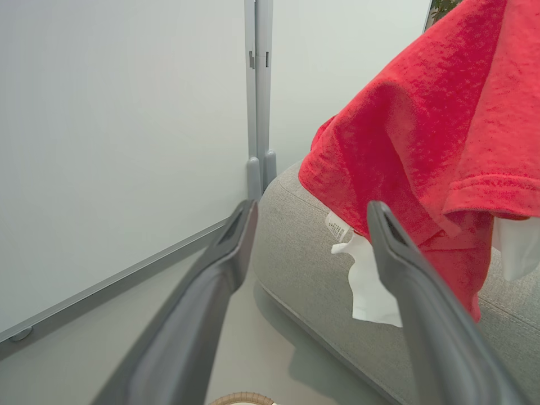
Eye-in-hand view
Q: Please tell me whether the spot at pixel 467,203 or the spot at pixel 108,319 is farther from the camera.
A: the spot at pixel 108,319
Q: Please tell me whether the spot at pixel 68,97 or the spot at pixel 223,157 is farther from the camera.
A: the spot at pixel 223,157
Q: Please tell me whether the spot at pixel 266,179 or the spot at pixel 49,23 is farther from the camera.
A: the spot at pixel 266,179
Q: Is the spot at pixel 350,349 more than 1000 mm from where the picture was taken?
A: no
